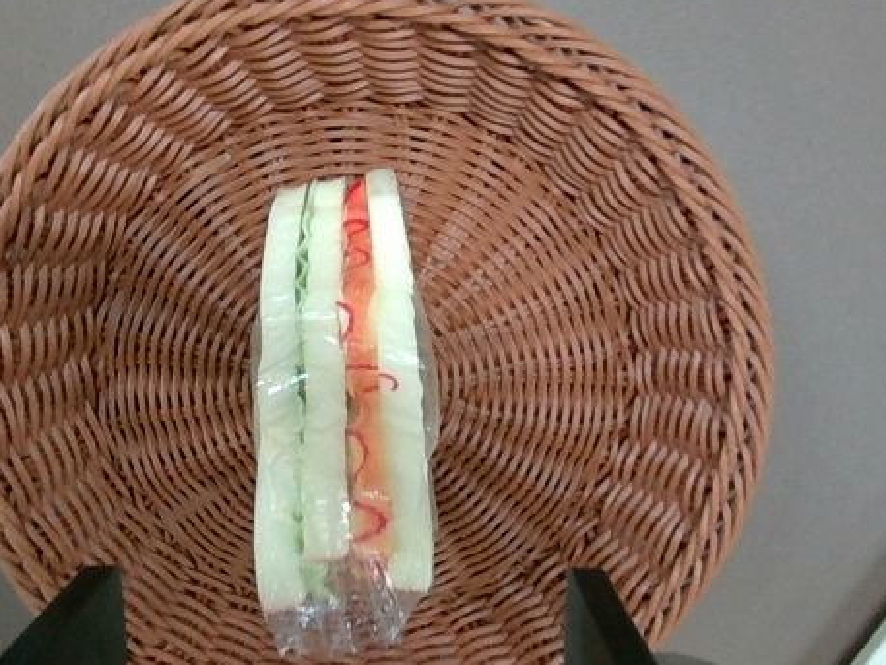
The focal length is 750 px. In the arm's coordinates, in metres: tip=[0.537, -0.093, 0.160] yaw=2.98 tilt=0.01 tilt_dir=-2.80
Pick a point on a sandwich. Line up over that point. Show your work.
Sandwich: pixel (340, 388)
Going straight down, the gripper lands at: (359, 511)
Error right in the image ≈ -0.006 m
Error up in the image ≈ 0.028 m
Image right, in the arm's axes = (cos(yaw), sin(yaw)) = (cos(2.98), sin(2.98)) = (-0.987, 0.161)
Image up, in the arm's axes = (-sin(yaw), cos(yaw)) = (-0.161, -0.987)
Move = error right × image right + error up × image up = -0.006 × (-0.987, 0.161) + 0.028 × (-0.161, -0.987) = (0.001, -0.029) m
Goal = tip + move = (0.537, -0.093) + (0.001, -0.029) = (0.538, -0.122) m
Length of the move = √(0.001² + (-0.029)²) = 0.029 m
Lined up before the move (within 0.02 m)? 0.029 ≥ 0.02, so no
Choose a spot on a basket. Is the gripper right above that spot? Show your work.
Basket: pixel (596, 309)
Going straight down, the gripper lands at: (359, 511)
Error right in the image ≈ 0.092 m
Error up in the image ≈ 0.041 m
Image right, in the arm's axes = (cos(yaw), sin(yaw)) = (cos(2.98), sin(2.98)) = (-0.987, 0.161)
Image up, in the arm's axes = (-sin(yaw), cos(yaw)) = (-0.161, -0.987)
Move = error right × image right + error up × image up = 0.092 × (-0.987, 0.161) + 0.041 × (-0.161, -0.987) = (-0.097, -0.026) m
Goal = tip + move = (0.537, -0.093) + (-0.097, -0.026) = (0.440, -0.119) m
Length of the move = √((-0.097)² + (-0.026)²) = 0.100 m
Lined up (within 0.02 m)? 0.100 ≥ 0.02, so no
